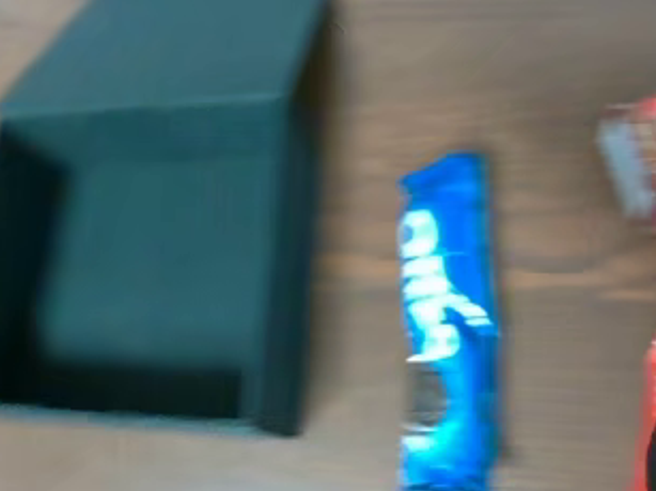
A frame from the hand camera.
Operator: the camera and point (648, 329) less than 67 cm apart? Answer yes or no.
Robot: yes
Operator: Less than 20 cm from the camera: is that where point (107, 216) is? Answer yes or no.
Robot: no
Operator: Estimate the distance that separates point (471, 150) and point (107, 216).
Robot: around 24.8 cm
